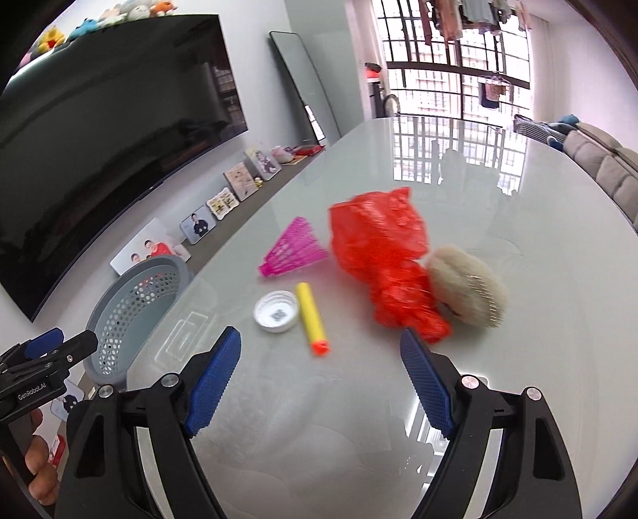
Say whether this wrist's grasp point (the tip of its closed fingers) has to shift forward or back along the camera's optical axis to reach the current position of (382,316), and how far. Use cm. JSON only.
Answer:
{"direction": "forward", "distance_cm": 4.5}

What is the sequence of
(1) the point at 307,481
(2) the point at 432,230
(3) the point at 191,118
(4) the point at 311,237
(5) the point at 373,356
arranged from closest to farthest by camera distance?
(1) the point at 307,481 < (5) the point at 373,356 < (4) the point at 311,237 < (2) the point at 432,230 < (3) the point at 191,118

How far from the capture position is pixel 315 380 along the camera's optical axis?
0.562ft

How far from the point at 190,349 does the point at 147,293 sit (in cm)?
31.9

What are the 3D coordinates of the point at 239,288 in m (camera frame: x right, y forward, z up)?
(-0.088, 0.257, -0.018)

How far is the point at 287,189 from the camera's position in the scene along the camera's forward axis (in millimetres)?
417

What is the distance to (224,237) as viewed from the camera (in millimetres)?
1031

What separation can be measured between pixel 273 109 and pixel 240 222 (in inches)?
41.18

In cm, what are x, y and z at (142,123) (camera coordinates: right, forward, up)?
(-71.0, 65.0, 59.2)

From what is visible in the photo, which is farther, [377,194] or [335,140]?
[335,140]

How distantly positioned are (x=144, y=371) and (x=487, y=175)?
0.612 m

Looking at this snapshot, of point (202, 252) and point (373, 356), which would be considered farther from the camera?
point (202, 252)

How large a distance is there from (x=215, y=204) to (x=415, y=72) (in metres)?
3.538

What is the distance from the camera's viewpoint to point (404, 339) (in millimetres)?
110

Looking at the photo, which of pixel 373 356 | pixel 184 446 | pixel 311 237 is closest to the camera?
pixel 184 446

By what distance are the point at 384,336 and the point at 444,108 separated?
158.14 inches

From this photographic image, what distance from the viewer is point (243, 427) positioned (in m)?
0.149

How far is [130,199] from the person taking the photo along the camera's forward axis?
702 mm

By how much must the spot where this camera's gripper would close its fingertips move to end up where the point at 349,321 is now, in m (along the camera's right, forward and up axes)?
(0.024, 0.075, -0.005)

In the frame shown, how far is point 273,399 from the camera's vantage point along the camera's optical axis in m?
0.164

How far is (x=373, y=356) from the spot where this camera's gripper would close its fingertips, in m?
0.068

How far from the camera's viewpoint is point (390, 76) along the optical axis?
2.678 meters

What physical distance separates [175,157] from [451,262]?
1.123m

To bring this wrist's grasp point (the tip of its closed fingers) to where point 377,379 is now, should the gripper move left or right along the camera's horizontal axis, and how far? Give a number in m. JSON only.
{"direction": "right", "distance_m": 0.041}

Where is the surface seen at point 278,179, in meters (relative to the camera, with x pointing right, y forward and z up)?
(-0.253, 1.386, 0.551)

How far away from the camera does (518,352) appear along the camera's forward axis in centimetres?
14.5

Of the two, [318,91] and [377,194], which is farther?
[318,91]
